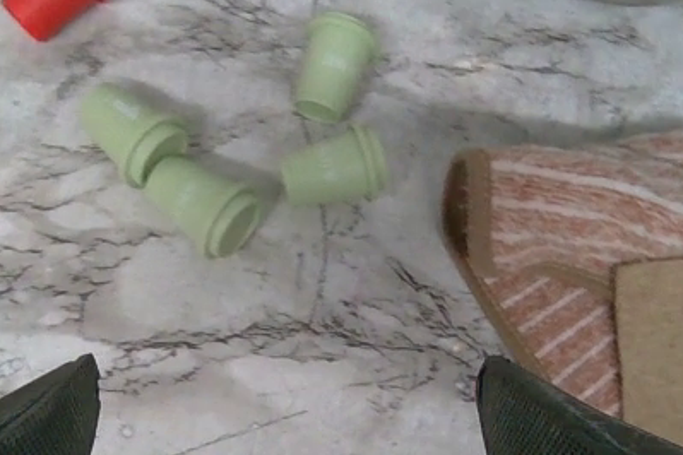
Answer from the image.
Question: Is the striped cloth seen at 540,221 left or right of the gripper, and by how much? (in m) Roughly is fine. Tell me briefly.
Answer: 0.10 m to the right.

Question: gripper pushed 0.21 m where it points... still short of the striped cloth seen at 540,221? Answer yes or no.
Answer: no

